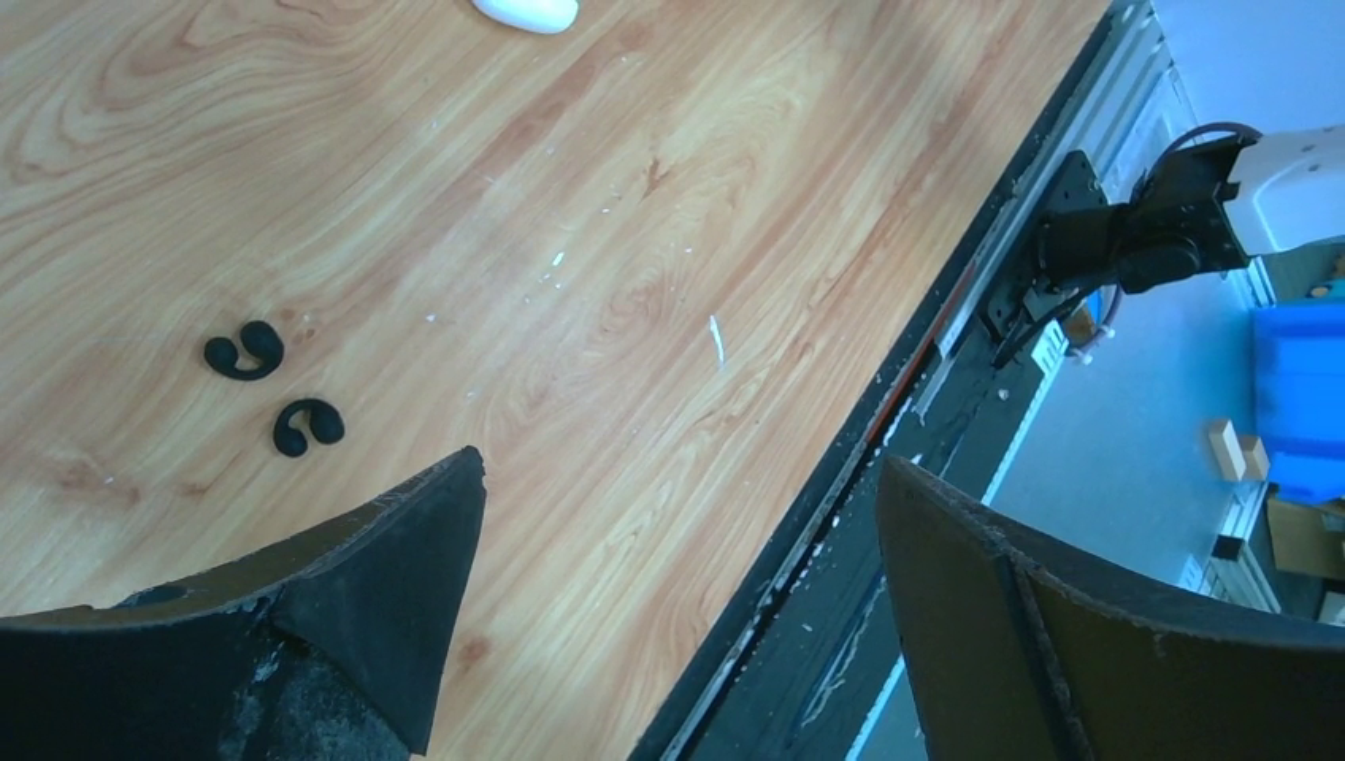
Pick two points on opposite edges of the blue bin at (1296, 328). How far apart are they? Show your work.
True size ≈ 23.2 cm
Edges: (1299, 303), (1299, 501)
Size in pixels = 501 − 303 = 198 px
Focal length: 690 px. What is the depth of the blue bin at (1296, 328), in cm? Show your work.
Distance = focal length × true size / size in pixels = 690 × 23.2 / 198 = 80.8 cm
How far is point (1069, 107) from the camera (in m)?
0.595
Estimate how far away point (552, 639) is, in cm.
35.4
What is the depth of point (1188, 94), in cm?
70.7
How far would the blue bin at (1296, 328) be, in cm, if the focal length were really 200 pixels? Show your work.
Distance = focal length × true size / size in pixels = 200 × 23.2 / 198 = 23.4 cm
